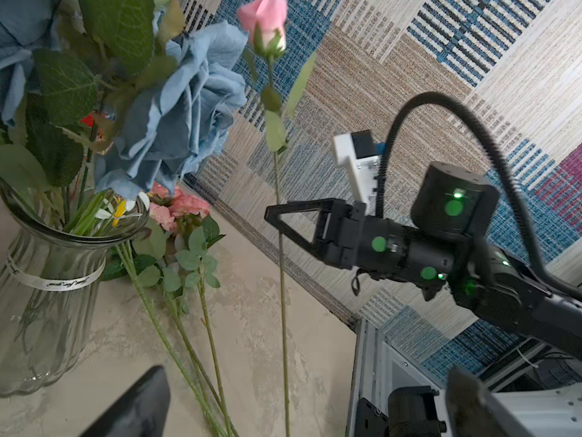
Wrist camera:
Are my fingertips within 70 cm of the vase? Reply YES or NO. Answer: YES
